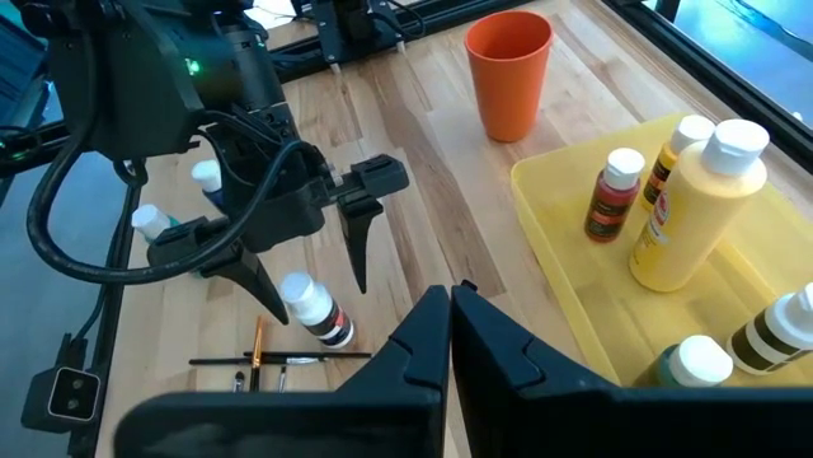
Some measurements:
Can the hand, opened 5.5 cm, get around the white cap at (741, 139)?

yep

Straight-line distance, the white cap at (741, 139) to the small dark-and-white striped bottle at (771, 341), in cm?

14.1

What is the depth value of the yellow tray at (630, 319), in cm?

35.2

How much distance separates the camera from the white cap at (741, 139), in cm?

23.6

